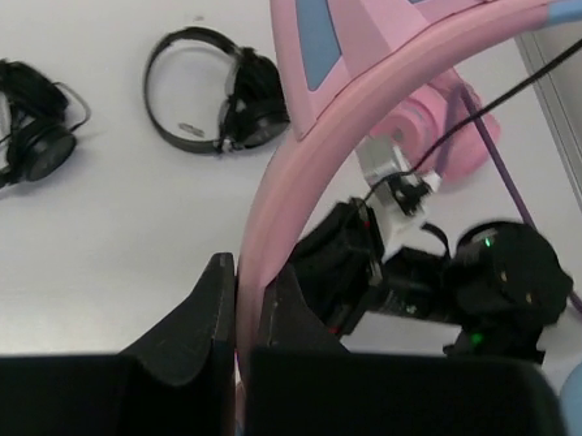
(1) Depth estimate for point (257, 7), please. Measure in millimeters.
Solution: 697 millimeters
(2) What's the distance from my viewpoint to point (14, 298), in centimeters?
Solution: 48.3 centimeters
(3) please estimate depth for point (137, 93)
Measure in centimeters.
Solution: 59.7 centimeters
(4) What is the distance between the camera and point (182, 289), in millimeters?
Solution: 535 millimeters
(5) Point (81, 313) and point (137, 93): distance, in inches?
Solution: 10.3 inches
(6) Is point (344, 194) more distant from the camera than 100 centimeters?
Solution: no
